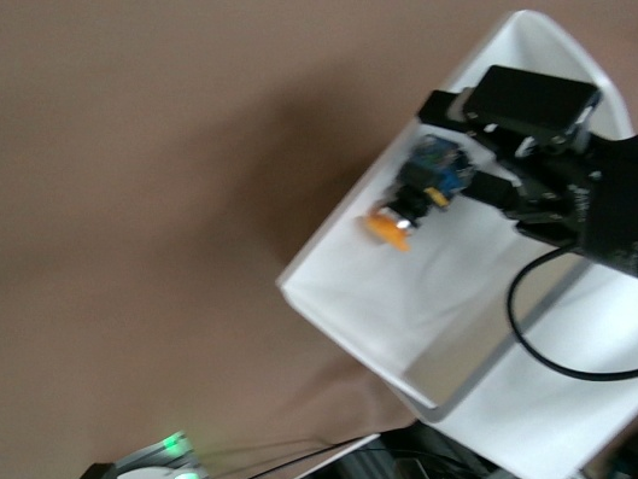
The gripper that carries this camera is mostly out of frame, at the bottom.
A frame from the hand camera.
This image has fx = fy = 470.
Q1. Compute the lateral displacement of the button located at (416, 199) from the center of the fingertips.
a: 107 millimeters left
b: 107 millimeters right
A1. b

Q2. you need to point at the button located at (416, 199) - up or down in your camera picture?
a: up
b: down
A2. a

Q3. Does the TCP fall short of the button located at (416, 199) after 98 millimeters along its heading?
a: No
b: Yes
A3. b

